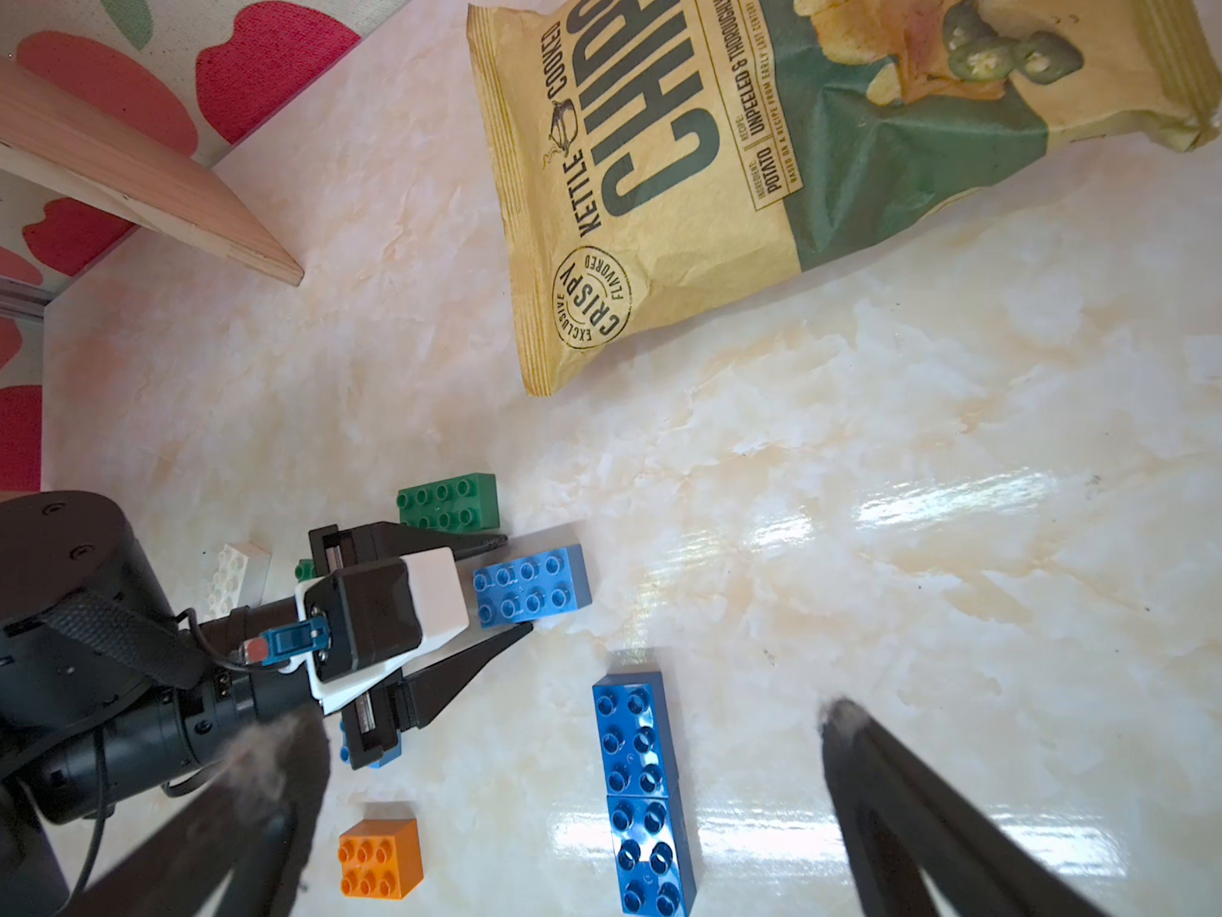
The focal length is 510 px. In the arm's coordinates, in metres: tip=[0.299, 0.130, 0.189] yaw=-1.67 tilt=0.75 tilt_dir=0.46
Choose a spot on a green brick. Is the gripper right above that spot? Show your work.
Green brick: pixel (456, 504)
Spot straight below the gripper: (732, 608)
Gap right in the image ≈ -0.158 m
Gap up in the image ≈ 0.049 m
Image right, in the arm's axes = (cos(yaw), sin(yaw)) = (cos(-1.67), sin(-1.67)) = (-0.099, -0.995)
Image up, in the arm's axes = (-sin(yaw), cos(yaw)) = (0.995, -0.099)
Move = gap right × image right + gap up × image up = -0.158 × (-0.099, -0.995) + 0.049 × (0.995, -0.099) = (0.064, 0.152) m
Goal = tip + move = (0.299, 0.130) + (0.064, 0.152) = (0.363, 0.282) m
Distance to move = √(0.064² + 0.152²) = 0.165 m
Lined up (within 0.02 m)? 0.165 ≥ 0.02, so no
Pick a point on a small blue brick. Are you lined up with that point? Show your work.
Small blue brick: pixel (532, 587)
Spot straight below the gripper: (732, 608)
Gap right in the image ≈ -0.097 m
Gap up in the image ≈ 0.007 m
Image right, in the arm's axes = (cos(yaw), sin(yaw)) = (cos(-1.67), sin(-1.67)) = (-0.099, -0.995)
Image up, in the arm's axes = (-sin(yaw), cos(yaw)) = (0.995, -0.099)
Move = gap right × image right + gap up × image up = -0.097 × (-0.099, -0.995) + 0.007 × (0.995, -0.099) = (0.017, 0.096) m
Goal = tip + move = (0.299, 0.130) + (0.017, 0.096) = (0.316, 0.226) m
Distance to move = √(0.017² + 0.096²) = 0.097 m
Lined up (within 0.02 m)? 0.097 ≥ 0.02, so no
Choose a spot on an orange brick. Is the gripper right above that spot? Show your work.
Orange brick: pixel (379, 857)
Spot straight below the gripper: (732, 608)
Gap right in the image ≈ -0.207 m
Gap up in the image ≈ -0.146 m
Image right, in the arm's axes = (cos(yaw), sin(yaw)) = (cos(-1.67), sin(-1.67)) = (-0.099, -0.995)
Image up, in the arm's axes = (-sin(yaw), cos(yaw)) = (0.995, -0.099)
Move = gap right × image right + gap up × image up = -0.207 × (-0.099, -0.995) + (-0.146) × (0.995, -0.099) = (-0.125, 0.220) m
Goal = tip + move = (0.299, 0.130) + (-0.125, 0.220) = (0.174, 0.350) m
Distance to move = √((-0.125)² + 0.220²) = 0.253 m
Lined up (within 0.02 m)? 0.253 ≥ 0.02, so no
